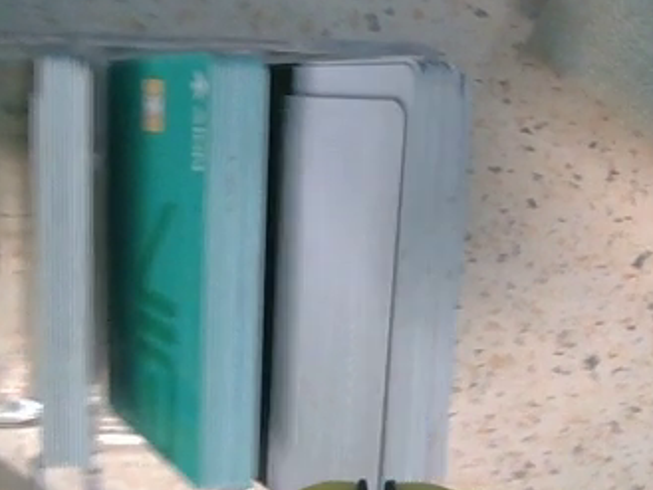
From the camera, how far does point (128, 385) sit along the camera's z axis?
18.4 centimetres

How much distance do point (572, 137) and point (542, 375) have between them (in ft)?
0.220

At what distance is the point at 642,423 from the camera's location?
220mm

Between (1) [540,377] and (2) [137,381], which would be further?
(1) [540,377]

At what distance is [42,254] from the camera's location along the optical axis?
0.155 meters

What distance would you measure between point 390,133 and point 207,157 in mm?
34

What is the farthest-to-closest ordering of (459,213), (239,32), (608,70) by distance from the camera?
1. (239,32)
2. (608,70)
3. (459,213)

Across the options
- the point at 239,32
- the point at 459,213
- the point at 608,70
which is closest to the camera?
the point at 459,213

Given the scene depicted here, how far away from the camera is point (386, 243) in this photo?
13.8cm

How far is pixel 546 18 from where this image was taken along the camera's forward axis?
0.564ft

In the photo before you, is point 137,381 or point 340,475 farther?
point 137,381

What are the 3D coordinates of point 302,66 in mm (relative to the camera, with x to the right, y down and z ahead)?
(-4, -35, 151)

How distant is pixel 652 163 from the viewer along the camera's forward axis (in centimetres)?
20.8

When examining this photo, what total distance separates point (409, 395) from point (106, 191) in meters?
0.093

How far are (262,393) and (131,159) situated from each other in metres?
0.059

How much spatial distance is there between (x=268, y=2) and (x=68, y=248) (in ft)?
0.285

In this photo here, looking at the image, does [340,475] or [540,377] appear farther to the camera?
[540,377]

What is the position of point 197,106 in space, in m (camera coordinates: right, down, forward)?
(-0.024, -0.026, 0.147)

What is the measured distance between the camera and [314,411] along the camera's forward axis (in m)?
0.155

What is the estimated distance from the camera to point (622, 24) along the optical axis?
160 mm

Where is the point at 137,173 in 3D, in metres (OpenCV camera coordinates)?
(-0.041, -0.016, 0.172)

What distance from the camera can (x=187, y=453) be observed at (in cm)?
15.9
